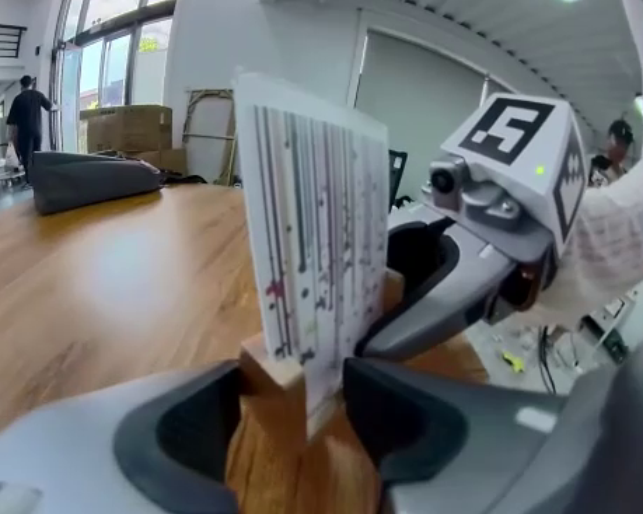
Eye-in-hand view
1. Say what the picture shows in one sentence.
The picture shows grippers around an upright striped card in a wooden holder on a wooden table, in a bright indoor room.
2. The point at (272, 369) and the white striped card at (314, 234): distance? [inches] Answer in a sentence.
They're about 2.1 inches apart.
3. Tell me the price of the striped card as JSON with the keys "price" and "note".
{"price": null, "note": "The price can't be told from the photo."}
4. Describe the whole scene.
A card with vertical stripes and colourful spots stands upright in a wooden holder on a wooden table, with grey and black gripper fingers around it. Another gripper with black-and-white square markers is on the right, near a person's arm. Behind the table are cardboard boxes, large windows and a person in dark clothes standing in a white-walled room.
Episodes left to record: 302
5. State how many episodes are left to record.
There are 302 episodes left to record.
